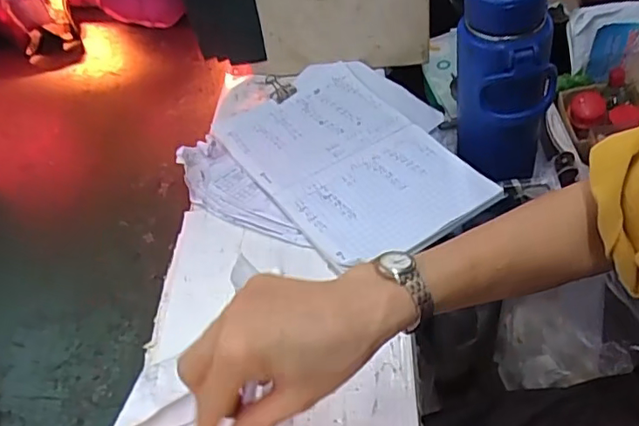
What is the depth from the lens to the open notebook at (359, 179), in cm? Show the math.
Edges: (300, 74), (440, 238)
Real span parallel to the image plane ≈ 25.6 cm
Span in the image = √((440 − 300)² + (238 − 74)²) = 216 px
Focal length ≈ 550 px
Depth = focal length × real span ÷ span in the image = 550 × 25.6 ÷ 216 = 65.2 cm
